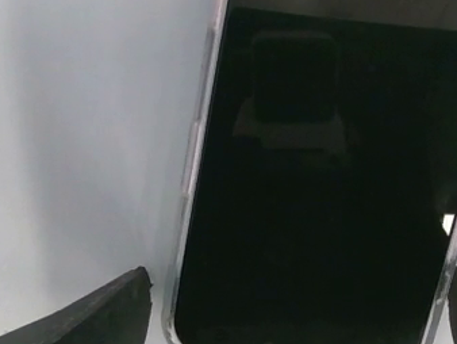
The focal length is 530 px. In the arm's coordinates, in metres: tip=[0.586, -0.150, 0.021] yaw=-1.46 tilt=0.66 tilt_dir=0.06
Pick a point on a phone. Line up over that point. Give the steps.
Phone: pixel (340, 172)
Going straight down, the gripper lands at: (297, 279)
Offset right in the image ≈ 0.011 m
Offset up in the image ≈ 0.030 m
Image right, in the arm's axes = (cos(yaw), sin(yaw)) = (cos(-1.46), sin(-1.46)) = (0.111, -0.994)
Image up, in the arm's axes = (-sin(yaw), cos(yaw)) = (0.994, 0.111)
Move = offset right × image right + offset up × image up = 0.011 × (0.111, -0.994) + 0.030 × (0.994, 0.111) = (0.031, -0.008) m
New position = tip + move = (0.586, -0.150) + (0.031, -0.008) = (0.617, -0.158) m
Distance to move = √(0.031² + (-0.008)²) = 0.032 m
Lined up already (within 0.02 m)? 0.032 ≥ 0.02, so no
